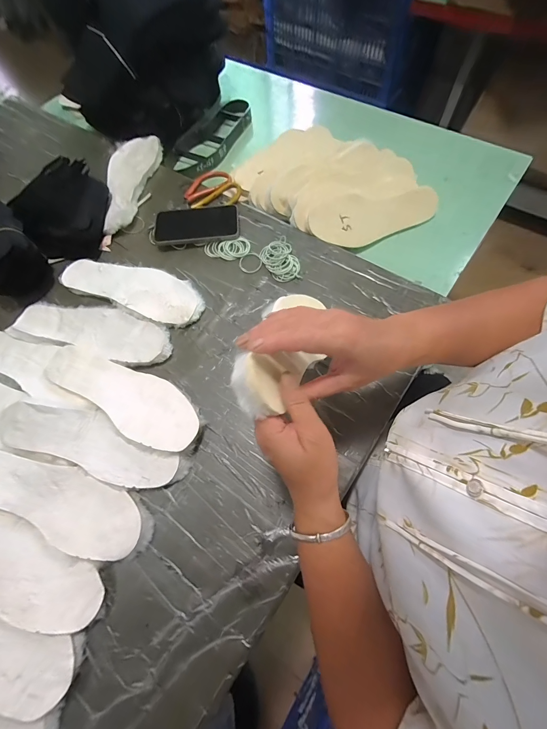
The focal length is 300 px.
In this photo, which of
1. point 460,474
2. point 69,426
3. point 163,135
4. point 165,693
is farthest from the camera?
point 163,135

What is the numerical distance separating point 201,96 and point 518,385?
954mm

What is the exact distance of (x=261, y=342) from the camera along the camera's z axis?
240 mm

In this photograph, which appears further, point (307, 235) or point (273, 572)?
point (307, 235)

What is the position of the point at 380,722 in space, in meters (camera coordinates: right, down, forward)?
(0.079, 0.265, 0.222)

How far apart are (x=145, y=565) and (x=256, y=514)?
0.487 ft

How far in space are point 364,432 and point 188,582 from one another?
287 mm

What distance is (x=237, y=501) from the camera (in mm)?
393

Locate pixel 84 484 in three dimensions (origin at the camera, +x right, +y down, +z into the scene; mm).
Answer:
(-257, 164, 408)

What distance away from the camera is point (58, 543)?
37.8 centimetres

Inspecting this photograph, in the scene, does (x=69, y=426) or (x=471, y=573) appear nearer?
(x=471, y=573)

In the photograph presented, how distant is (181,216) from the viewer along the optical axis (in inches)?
22.40

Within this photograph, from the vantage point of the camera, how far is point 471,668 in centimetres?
17.4

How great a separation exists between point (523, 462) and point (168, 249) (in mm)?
587

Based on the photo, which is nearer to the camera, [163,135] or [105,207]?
[105,207]

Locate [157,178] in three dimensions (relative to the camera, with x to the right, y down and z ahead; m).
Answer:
(-0.244, -0.391, 0.631)

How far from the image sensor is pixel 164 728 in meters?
0.316

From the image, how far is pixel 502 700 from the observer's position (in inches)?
6.25

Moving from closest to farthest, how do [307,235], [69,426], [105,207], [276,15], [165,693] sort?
[165,693], [69,426], [307,235], [105,207], [276,15]

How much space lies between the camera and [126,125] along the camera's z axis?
70.2 cm

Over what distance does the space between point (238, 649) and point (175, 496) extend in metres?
0.180

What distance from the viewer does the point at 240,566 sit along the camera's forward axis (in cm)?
36.1

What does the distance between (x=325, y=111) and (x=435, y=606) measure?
3.460ft
